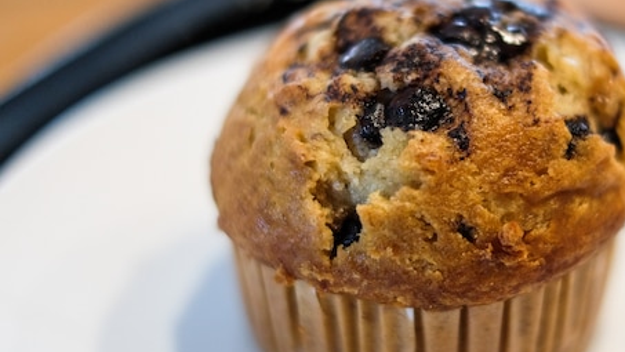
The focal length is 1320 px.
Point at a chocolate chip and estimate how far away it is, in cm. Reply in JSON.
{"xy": [486, 31], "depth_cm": 22.8}
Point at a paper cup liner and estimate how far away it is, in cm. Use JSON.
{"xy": [425, 343], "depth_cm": 22.5}
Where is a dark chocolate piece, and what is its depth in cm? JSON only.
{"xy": [417, 109], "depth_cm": 21.6}
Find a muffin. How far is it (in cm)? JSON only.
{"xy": [427, 193], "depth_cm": 21.1}
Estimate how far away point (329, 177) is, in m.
0.217
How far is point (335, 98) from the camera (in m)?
0.219
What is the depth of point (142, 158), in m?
0.291
